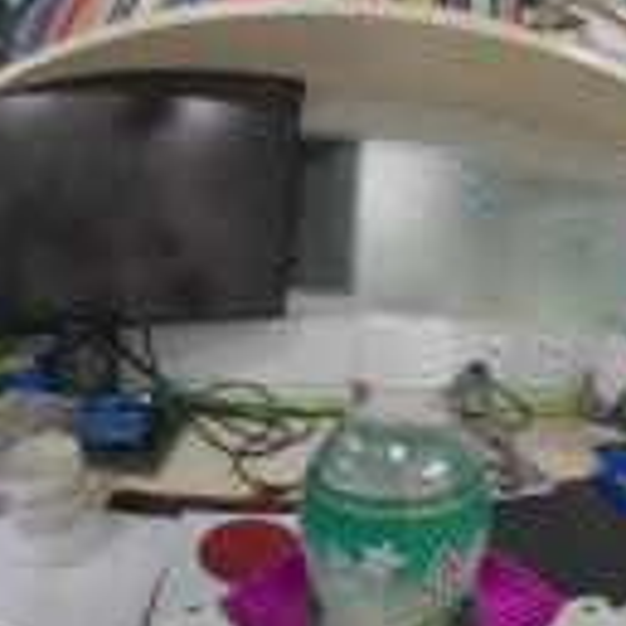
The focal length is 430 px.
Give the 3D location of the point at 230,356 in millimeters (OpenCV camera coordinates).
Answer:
(-120, 60, 604)

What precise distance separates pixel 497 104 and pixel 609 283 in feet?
1.193

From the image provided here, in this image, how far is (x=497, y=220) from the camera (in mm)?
594

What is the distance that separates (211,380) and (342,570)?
547 millimetres

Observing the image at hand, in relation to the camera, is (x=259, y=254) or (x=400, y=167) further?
(x=400, y=167)

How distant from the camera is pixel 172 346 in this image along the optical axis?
0.603m

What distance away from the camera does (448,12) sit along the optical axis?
1.043ft

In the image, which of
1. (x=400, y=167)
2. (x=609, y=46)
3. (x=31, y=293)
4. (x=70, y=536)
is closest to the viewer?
(x=70, y=536)

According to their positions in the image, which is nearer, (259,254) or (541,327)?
(259,254)

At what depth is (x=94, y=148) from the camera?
17.30 inches

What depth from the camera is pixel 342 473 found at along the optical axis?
95 millimetres

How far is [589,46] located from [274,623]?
52.9 cm

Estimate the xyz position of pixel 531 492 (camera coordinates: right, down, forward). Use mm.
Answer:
(224, 184, 371)

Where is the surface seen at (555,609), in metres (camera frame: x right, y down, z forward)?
(0.060, 0.075, 0.076)

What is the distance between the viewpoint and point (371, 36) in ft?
1.201

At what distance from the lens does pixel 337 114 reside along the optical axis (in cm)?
56.5

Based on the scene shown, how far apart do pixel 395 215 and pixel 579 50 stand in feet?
1.161

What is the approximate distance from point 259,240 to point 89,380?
1.022ft

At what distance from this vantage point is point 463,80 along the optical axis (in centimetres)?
44.3

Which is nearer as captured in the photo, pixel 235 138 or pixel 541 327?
pixel 235 138

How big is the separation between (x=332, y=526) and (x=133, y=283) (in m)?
0.466

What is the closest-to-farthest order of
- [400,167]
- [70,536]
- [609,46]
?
1. [70,536]
2. [609,46]
3. [400,167]

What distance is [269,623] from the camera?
3.35 inches
